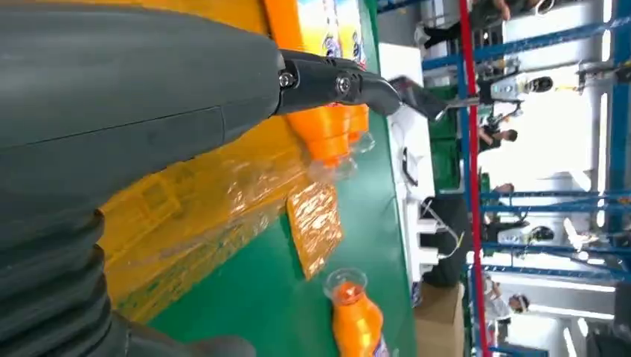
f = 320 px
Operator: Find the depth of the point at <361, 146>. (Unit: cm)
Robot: approx. 49 cm
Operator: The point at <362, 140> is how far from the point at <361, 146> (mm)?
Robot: approx. 10 mm
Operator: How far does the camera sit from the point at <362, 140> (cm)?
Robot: approx. 49 cm
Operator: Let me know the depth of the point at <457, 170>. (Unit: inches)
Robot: approx. 101 in
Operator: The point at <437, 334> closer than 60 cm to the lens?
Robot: nope
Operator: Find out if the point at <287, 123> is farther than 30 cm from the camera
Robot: yep
